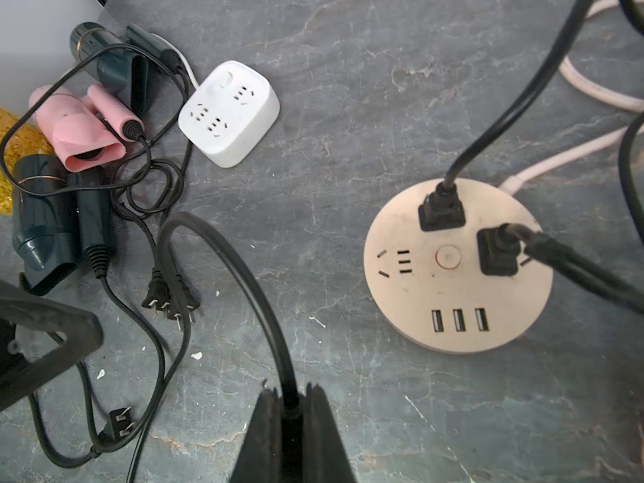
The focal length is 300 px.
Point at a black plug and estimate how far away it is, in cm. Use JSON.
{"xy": [442, 213], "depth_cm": 18.6}
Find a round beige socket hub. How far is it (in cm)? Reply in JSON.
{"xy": [457, 310], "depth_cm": 18.5}
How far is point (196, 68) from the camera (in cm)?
41.2
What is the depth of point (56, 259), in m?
0.324
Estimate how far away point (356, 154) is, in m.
0.278
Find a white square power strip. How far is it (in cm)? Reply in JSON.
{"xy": [230, 111], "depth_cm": 31.4}
